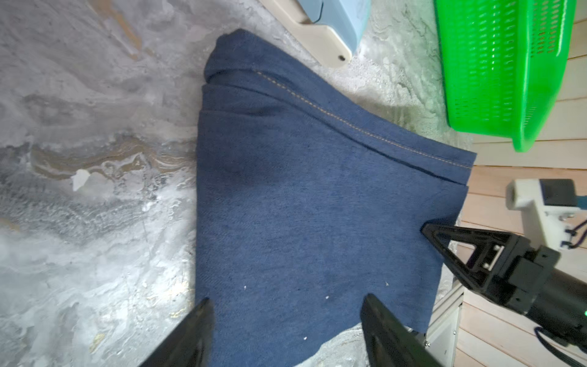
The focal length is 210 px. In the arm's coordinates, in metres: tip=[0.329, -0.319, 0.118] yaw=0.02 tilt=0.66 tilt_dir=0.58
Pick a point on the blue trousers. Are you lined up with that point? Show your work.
Blue trousers: pixel (323, 186)
Going straight down, the gripper lands at: (233, 245)
Offset right in the image ≈ 0.074 m
Offset up in the image ≈ 0.040 m
Image right, in the arm's axes = (cos(yaw), sin(yaw)) = (cos(0.02), sin(0.02)) = (1.000, 0.020)
Image up, in the arm's axes = (-sin(yaw), cos(yaw)) = (-0.020, 1.000)
Move = offset right × image right + offset up × image up = 0.074 × (1.000, 0.020) + 0.040 × (-0.020, 1.000) = (0.073, 0.041) m
Target = tip + move = (0.329, -0.319) + (0.073, 0.041) = (0.402, -0.278) m
Length of the move = √(0.073² + 0.041²) = 0.084 m
Lined up (within 0.02 m)? 0.084 ≥ 0.02, so no
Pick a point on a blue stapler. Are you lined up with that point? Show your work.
Blue stapler: pixel (327, 24)
Going straight down, the gripper lands at: (233, 245)
Offset right in the image ≈ 0.069 m
Offset up in the image ≈ 0.156 m
Image right, in the arm's axes = (cos(yaw), sin(yaw)) = (cos(0.02), sin(0.02)) = (1.000, 0.020)
Image up, in the arm's axes = (-sin(yaw), cos(yaw)) = (-0.020, 1.000)
Move = offset right × image right + offset up × image up = 0.069 × (1.000, 0.020) + 0.156 × (-0.020, 1.000) = (0.066, 0.157) m
Target = tip + move = (0.329, -0.319) + (0.066, 0.157) = (0.395, -0.162) m
Length of the move = √(0.066² + 0.157²) = 0.170 m
Lined up (within 0.02 m)? 0.170 ≥ 0.02, so no
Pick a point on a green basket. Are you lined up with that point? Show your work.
Green basket: pixel (504, 41)
Going straight down, the gripper lands at: (233, 245)
Offset right in the image ≈ 0.312 m
Offset up in the image ≈ 0.191 m
Image right, in the arm's axes = (cos(yaw), sin(yaw)) = (cos(0.02), sin(0.02)) = (1.000, 0.020)
Image up, in the arm's axes = (-sin(yaw), cos(yaw)) = (-0.020, 1.000)
Move = offset right × image right + offset up × image up = 0.312 × (1.000, 0.020) + 0.191 × (-0.020, 1.000) = (0.308, 0.197) m
Target = tip + move = (0.329, -0.319) + (0.308, 0.197) = (0.637, -0.122) m
Length of the move = √(0.308² + 0.197²) = 0.366 m
Lined up (within 0.02 m)? 0.366 ≥ 0.02, so no
